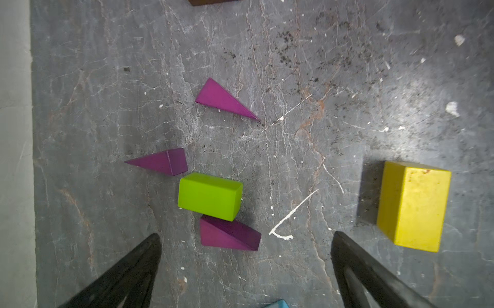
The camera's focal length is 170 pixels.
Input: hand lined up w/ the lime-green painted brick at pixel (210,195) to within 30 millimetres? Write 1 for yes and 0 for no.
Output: 0
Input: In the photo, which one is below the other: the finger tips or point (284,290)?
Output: point (284,290)
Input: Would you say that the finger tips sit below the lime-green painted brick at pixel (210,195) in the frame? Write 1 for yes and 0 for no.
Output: 1
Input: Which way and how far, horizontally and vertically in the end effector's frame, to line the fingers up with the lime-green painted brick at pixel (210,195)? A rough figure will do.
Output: left 0.04 metres, then down 0.03 metres
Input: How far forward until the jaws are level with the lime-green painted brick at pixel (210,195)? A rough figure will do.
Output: 0.07 metres
